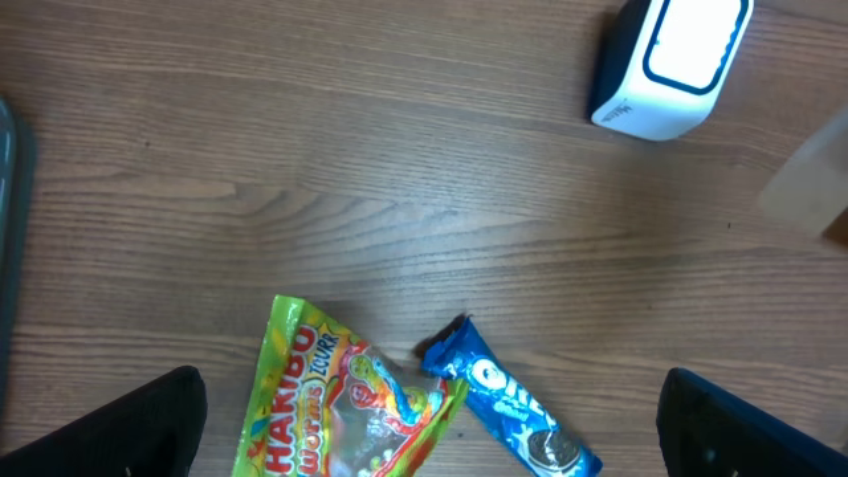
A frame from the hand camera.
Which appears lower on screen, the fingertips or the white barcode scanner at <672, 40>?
The fingertips

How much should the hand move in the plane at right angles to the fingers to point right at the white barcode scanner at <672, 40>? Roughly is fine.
Right 20 cm, then up 7 cm

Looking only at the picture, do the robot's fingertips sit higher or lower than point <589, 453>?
Higher

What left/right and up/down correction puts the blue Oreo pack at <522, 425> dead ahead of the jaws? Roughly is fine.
Right 8 cm, then down 22 cm

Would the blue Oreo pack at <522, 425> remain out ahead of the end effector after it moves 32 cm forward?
No

